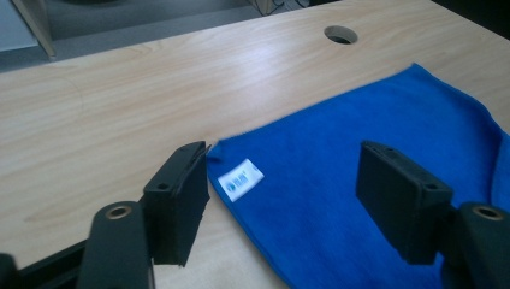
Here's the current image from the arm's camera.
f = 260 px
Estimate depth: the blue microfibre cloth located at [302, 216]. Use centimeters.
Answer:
Depth: 19.8 centimeters.
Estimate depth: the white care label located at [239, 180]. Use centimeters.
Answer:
Depth: 21.3 centimeters.
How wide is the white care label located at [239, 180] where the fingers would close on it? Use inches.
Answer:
Approximately 0.8 inches.
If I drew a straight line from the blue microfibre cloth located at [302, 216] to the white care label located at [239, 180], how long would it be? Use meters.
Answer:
About 0.057 meters.
